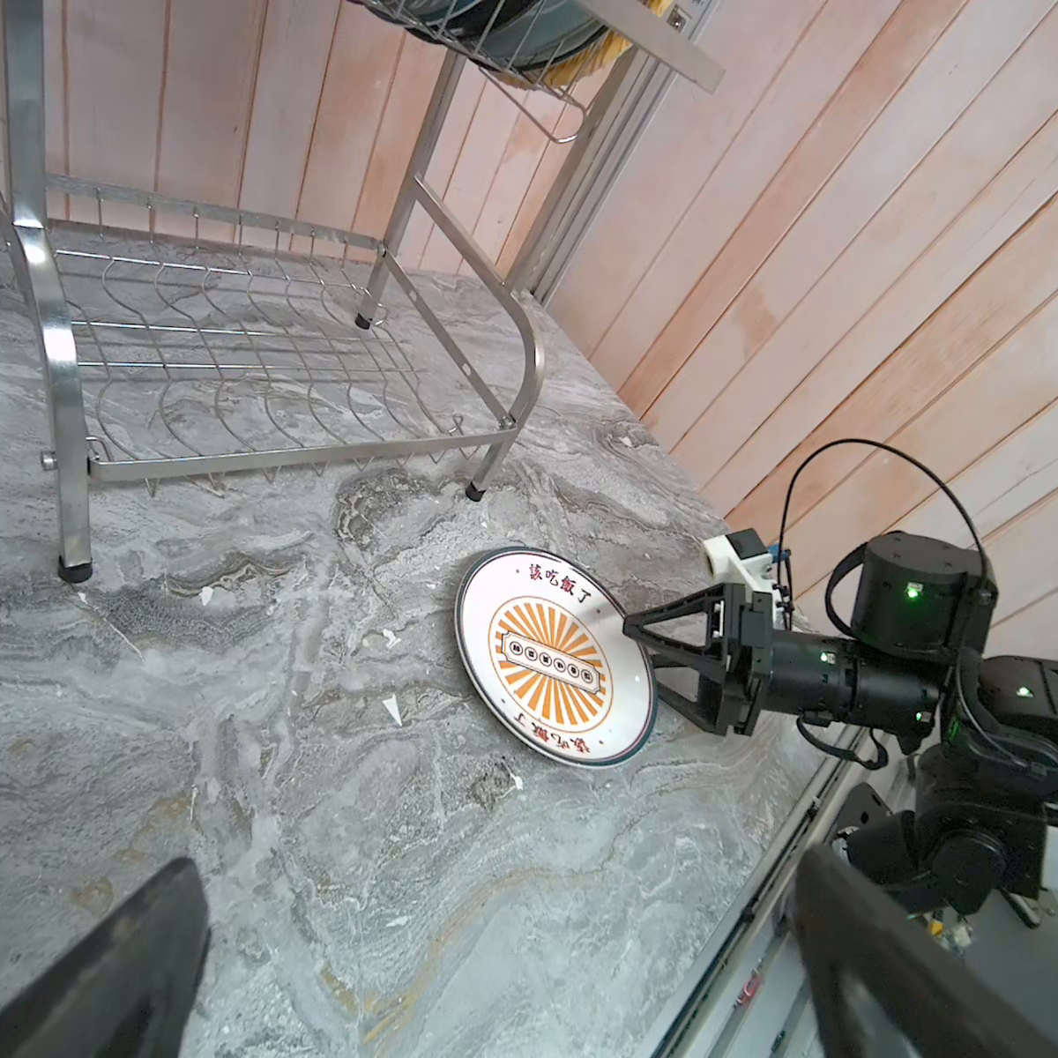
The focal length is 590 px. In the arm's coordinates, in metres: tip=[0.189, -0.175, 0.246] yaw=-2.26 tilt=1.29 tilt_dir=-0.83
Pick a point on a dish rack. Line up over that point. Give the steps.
Dish rack: pixel (53, 331)
Where the gripper would land: below the image
Error right in the image ~ -0.162 m
Error up in the image ~ 0.210 m
Image right, in the arm's axes = (cos(yaw), sin(yaw)) = (cos(-2.26), sin(-2.26)) = (-0.636, -0.772)
Image up, in the arm's axes = (-sin(yaw), cos(yaw)) = (0.772, -0.636)
Move = error right * image right + error up * image up = -0.162 * (-0.636, -0.772) + 0.210 * (0.772, -0.636) = (0.265, -0.008) m
Goal = tip + move = (0.189, -0.175) + (0.265, -0.008) = (0.454, -0.183) m
Distance to move = sqrt(0.265**2 + (-0.008)**2) = 0.265 m
Already lined up (within 0.02 m)? 0.265 >= 0.02, so no
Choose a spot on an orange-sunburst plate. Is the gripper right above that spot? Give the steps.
Orange-sunburst plate: pixel (547, 660)
Where the gripper would land: below the image
Error right in the image ~ 0.163 m
Error up in the image ~ 0.241 m
Image right, in the arm's axes = (cos(yaw), sin(yaw)) = (cos(-2.26), sin(-2.26)) = (-0.636, -0.772)
Image up, in the arm's axes = (-sin(yaw), cos(yaw)) = (0.772, -0.636)
Move = error right * image right + error up * image up = 0.163 * (-0.636, -0.772) + 0.241 * (0.772, -0.636) = (0.082, -0.279) m
Goal = tip + move = (0.189, -0.175) + (0.082, -0.279) = (0.271, -0.454) m
Distance to move = sqrt(0.082**2 + (-0.279)**2) = 0.291 m
Lined up (within 0.02 m)? 0.291 >= 0.02, so no
